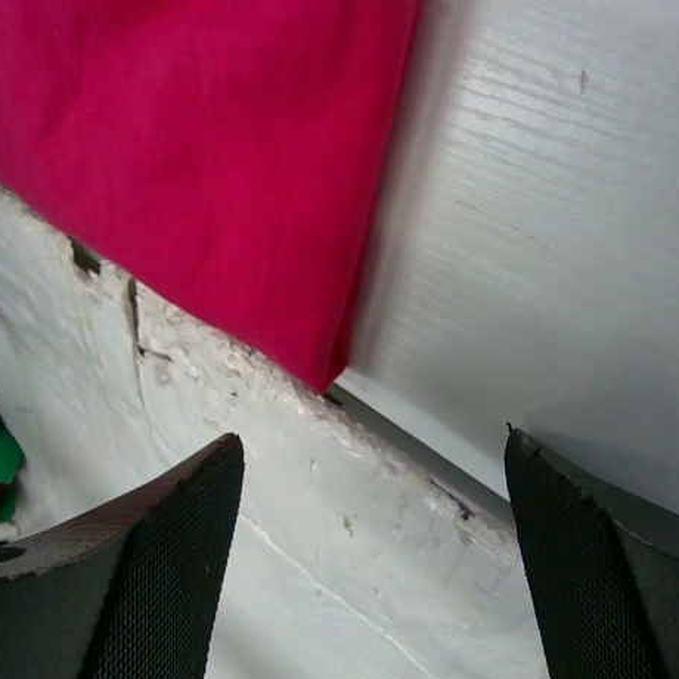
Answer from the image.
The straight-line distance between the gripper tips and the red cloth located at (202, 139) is 86 millimetres.
